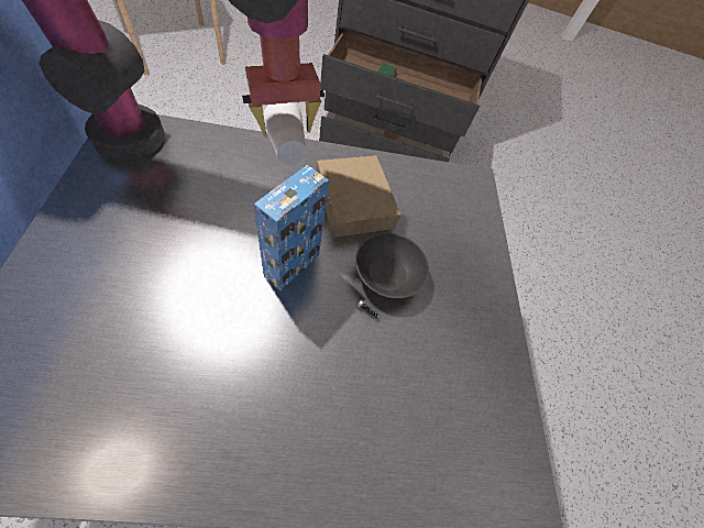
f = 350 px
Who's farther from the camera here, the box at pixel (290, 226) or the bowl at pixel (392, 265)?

The bowl is farther.

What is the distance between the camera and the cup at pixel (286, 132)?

I'd estimate 0.535m.

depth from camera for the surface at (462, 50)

The surface at (462, 50) sits about 1.314m away.

